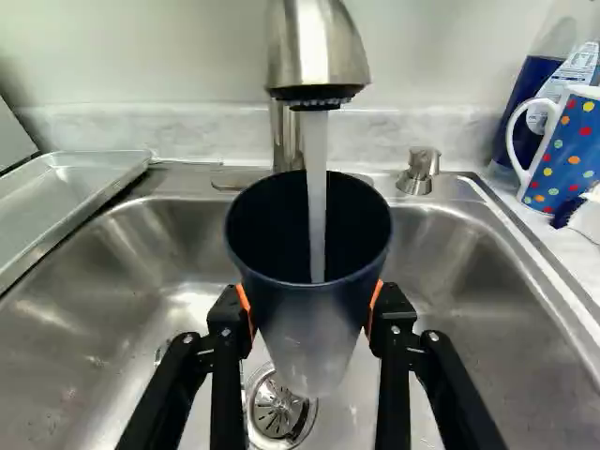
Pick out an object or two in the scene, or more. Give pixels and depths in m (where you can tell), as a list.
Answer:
- sink [104,254]: 0.308 m
- small soap pump [421,171]: 0.322 m
- dark cup [314,332]
- clear tray [89,192]
- faucet [318,56]: 0.090 m

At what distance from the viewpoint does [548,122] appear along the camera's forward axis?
10.33 inches

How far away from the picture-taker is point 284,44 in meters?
0.096

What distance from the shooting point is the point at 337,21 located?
0.304ft

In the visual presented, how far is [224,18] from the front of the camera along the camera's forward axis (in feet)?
1.029

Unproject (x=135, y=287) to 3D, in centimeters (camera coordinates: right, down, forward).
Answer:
(-28.3, 8.7, 35.8)

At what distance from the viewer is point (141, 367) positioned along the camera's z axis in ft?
1.120

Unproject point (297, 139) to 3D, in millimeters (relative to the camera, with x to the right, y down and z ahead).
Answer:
(-15, -122, 287)

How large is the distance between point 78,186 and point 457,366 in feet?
1.758

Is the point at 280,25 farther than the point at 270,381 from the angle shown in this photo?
No

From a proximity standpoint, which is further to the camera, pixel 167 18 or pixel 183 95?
pixel 183 95

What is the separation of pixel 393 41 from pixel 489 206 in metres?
0.278

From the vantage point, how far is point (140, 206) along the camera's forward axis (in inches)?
13.35

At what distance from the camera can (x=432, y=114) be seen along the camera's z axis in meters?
0.361

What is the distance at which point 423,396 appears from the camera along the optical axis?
0.320 meters

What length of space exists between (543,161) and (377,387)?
38.3 centimetres

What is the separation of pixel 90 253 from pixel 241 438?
13.53 inches

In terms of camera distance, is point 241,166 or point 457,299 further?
point 241,166
